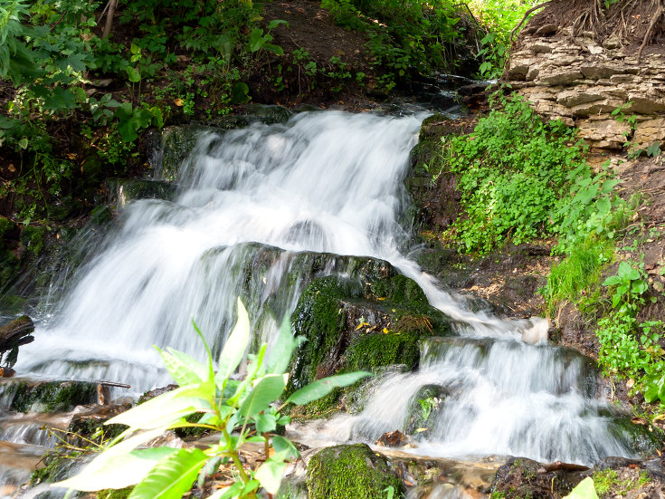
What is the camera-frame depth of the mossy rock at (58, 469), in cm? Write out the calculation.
Opposite edges: (62, 447), (33, 486)
Actual size across the line of sight ~ 28.6 cm
Size in the image = sqrt((62 - 33)**2 + (486 - 447)**2) = 49 px
Focal length ~ 720 px
Depth = focal length * actual size / size in the image = 720 * 28.6 / 49 = 420.2 cm
